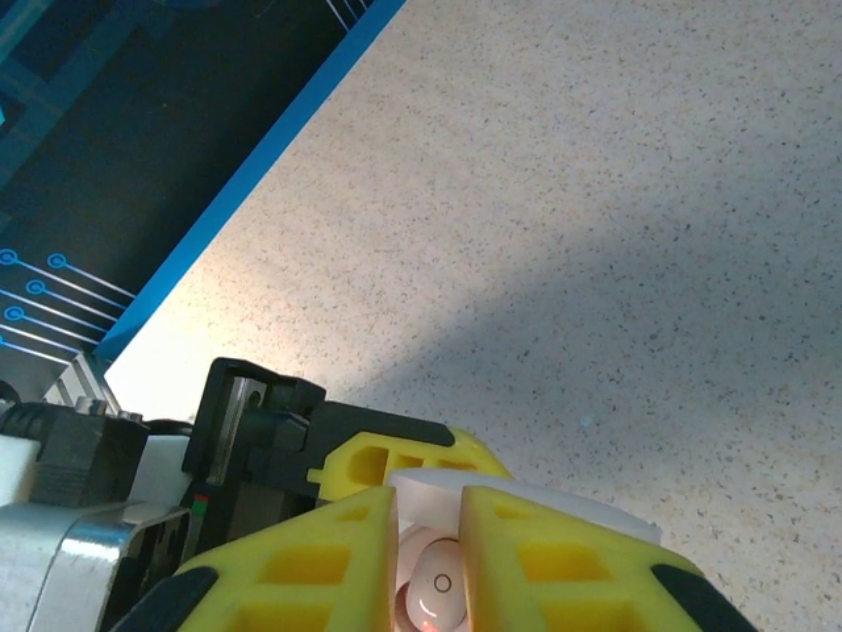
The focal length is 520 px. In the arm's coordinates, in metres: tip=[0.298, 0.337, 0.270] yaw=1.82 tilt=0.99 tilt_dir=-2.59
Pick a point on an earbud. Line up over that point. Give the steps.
Earbud: at (441, 590)
Going straight down, the gripper lands at: (458, 519)
Offset right in the image: about -0.013 m
Offset up in the image: about -0.013 m
Image right, in the arm's axes = (cos(yaw), sin(yaw)) = (cos(1.82), sin(1.82)) = (-0.247, 0.969)
Image up, in the arm's axes = (-sin(yaw), cos(yaw)) = (-0.969, -0.247)
Move = offset right * image right + offset up * image up = -0.013 * (-0.247, 0.969) + (-0.013) * (-0.969, -0.247) = (0.016, -0.009) m
Goal = tip + move = (0.298, 0.337) + (0.016, -0.009) = (0.314, 0.328) m
Length of the move = sqrt(0.016^2 + (-0.009)^2) = 0.018 m
Lined up already (within 0.02 m)? 0.018 < 0.02, so yes
